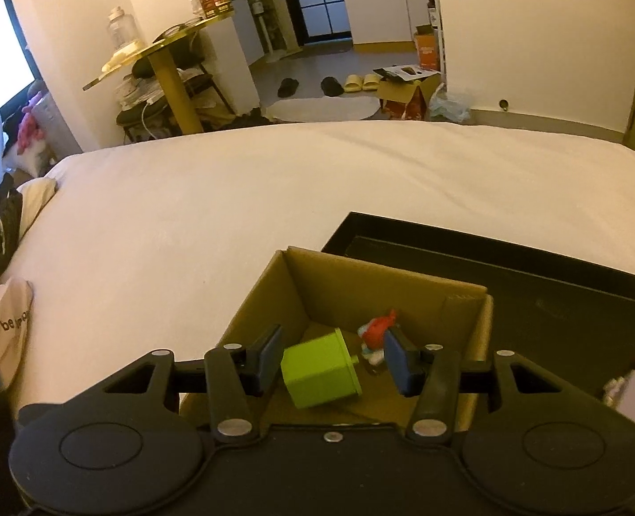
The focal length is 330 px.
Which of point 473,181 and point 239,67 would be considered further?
point 239,67

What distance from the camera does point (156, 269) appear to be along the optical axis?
0.43 m

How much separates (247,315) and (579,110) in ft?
5.22

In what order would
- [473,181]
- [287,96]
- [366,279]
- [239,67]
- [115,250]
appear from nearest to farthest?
1. [366,279]
2. [473,181]
3. [115,250]
4. [239,67]
5. [287,96]

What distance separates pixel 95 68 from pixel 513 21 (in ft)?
6.42

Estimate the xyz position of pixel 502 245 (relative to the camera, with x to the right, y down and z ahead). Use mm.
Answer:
(181, -12, 289)

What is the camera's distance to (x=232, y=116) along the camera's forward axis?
169.3 centimetres

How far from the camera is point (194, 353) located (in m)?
0.32

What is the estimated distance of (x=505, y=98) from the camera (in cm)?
116.1

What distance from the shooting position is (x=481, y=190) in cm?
37.8

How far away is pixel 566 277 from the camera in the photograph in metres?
0.26

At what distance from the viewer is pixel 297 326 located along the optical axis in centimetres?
28.4

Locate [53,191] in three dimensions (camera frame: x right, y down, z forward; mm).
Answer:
(-903, -222, 850)

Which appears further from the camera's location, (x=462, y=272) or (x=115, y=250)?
(x=115, y=250)

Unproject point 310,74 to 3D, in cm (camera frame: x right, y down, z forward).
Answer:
(-6.6, -131.4, 213.2)

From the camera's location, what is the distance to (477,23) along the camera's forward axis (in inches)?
37.83

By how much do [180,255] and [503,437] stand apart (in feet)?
1.50

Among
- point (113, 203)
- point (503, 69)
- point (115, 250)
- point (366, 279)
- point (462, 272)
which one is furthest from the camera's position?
point (503, 69)

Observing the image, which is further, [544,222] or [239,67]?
[239,67]

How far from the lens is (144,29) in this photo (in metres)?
1.37

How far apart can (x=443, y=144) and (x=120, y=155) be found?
0.86 metres

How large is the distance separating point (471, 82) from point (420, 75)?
9.30 inches

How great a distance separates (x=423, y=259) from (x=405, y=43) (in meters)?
2.47
